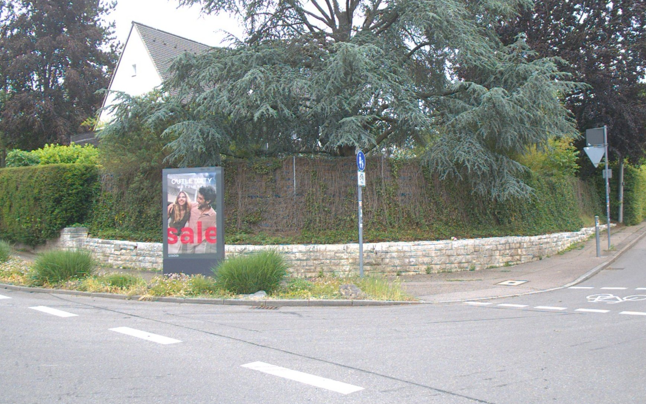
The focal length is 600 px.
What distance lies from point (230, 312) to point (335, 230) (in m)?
7.32

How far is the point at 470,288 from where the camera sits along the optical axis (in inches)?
517

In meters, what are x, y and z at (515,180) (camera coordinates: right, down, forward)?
(5.49, -0.59, 17.05)

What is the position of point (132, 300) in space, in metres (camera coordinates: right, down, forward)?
(-3.61, 1.78, 11.49)

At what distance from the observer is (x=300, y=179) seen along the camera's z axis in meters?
17.2

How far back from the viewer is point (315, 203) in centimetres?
1704

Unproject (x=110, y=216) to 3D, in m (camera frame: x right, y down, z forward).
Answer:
(-6.59, 0.42, 18.87)

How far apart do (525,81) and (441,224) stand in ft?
16.4

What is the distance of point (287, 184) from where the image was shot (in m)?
17.2

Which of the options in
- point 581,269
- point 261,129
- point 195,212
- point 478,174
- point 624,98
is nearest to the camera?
point 195,212

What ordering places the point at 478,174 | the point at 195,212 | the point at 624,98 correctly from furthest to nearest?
the point at 624,98, the point at 478,174, the point at 195,212

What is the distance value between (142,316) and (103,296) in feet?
9.87

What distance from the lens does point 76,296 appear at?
12.1 m

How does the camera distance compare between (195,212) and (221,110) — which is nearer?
(195,212)

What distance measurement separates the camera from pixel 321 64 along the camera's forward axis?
626 inches

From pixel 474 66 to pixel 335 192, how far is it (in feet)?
21.1

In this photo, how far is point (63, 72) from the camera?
1702 inches

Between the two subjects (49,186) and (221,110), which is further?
(49,186)

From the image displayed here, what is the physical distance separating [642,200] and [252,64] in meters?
29.3

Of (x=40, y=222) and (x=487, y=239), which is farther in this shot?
(x=40, y=222)

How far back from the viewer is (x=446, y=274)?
16215mm

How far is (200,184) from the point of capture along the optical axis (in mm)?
13474

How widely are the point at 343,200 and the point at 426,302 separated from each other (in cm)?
638
